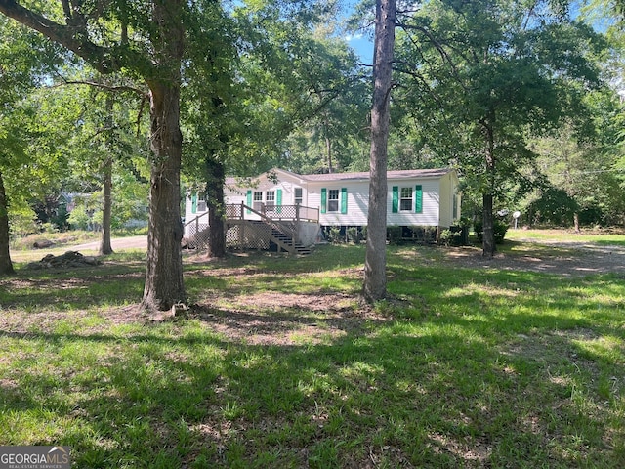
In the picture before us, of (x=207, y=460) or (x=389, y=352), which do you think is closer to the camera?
(x=207, y=460)

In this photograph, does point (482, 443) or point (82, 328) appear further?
point (82, 328)

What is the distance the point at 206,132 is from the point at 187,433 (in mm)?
7509

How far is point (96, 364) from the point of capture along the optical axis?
382 cm

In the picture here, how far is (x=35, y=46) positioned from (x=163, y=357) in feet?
16.6

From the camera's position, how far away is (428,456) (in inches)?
101

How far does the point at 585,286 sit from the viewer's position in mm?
8172

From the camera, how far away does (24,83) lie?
21.2ft

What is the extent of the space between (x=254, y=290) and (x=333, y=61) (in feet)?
25.5

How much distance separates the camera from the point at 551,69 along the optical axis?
38.7ft

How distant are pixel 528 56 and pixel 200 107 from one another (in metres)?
9.91

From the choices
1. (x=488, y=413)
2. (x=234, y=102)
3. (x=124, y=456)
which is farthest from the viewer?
(x=234, y=102)

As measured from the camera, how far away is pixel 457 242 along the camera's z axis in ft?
57.6

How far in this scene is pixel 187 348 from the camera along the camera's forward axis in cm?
432

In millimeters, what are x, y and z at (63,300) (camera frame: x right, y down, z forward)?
(-4550, 1207, 6953)

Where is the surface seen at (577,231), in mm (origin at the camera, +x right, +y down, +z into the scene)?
(18511, -239, 26516)

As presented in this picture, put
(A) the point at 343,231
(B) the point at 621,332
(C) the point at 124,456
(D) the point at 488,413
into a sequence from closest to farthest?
(C) the point at 124,456, (D) the point at 488,413, (B) the point at 621,332, (A) the point at 343,231

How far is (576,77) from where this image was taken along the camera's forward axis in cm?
1177

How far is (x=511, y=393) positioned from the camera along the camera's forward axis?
11.2ft

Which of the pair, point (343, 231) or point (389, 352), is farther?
point (343, 231)

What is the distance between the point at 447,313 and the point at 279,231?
38.0ft

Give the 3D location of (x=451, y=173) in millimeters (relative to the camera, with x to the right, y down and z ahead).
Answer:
(7282, -3194, 19875)

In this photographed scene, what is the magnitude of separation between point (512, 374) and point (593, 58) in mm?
13650
